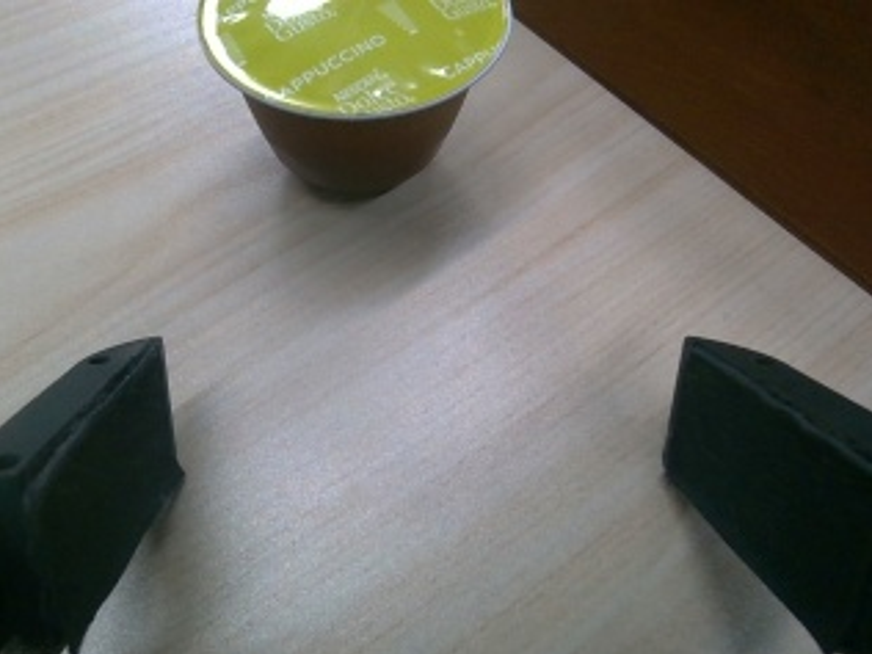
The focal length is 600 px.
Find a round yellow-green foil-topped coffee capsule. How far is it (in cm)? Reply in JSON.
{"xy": [332, 59], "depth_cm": 9.7}
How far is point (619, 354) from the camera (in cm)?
11.3
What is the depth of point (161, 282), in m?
0.121
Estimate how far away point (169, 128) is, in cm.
14.1
